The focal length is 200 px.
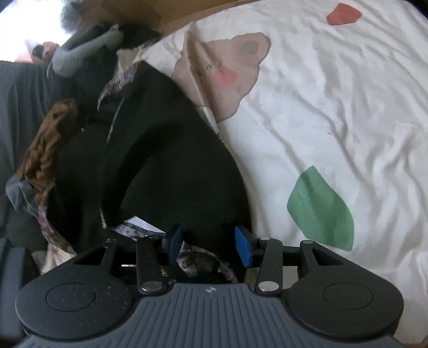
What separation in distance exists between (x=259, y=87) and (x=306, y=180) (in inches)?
5.21

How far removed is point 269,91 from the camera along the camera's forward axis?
219 millimetres

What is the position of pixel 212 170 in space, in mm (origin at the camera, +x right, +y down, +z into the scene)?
(-1, -10, 174)

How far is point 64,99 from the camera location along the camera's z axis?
48.6 cm

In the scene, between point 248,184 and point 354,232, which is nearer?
point 354,232

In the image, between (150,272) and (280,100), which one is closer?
(150,272)

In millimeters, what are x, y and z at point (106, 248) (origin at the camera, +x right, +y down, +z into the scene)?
(-48, 30, 77)

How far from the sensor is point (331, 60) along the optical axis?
182mm

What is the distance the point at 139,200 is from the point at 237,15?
1.271ft

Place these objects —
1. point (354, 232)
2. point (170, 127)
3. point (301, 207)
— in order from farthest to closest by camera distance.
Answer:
point (170, 127), point (301, 207), point (354, 232)

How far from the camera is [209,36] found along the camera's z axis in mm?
315

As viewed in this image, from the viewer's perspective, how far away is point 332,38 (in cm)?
18.4

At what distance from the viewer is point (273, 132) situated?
0.667 feet

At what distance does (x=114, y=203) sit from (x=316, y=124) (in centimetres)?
24.0

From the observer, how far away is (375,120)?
0.476 feet

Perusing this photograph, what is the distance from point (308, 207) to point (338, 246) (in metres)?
0.046

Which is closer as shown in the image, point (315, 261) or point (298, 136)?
point (315, 261)

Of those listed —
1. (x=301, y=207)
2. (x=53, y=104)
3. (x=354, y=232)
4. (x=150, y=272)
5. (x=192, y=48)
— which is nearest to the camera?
(x=150, y=272)

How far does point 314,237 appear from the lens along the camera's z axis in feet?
0.516

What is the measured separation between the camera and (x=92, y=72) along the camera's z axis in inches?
16.63

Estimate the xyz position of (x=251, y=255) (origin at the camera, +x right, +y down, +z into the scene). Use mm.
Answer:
(18, 36, 91)

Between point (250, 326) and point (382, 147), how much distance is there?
0.190 metres

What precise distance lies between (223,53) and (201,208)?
0.843 feet
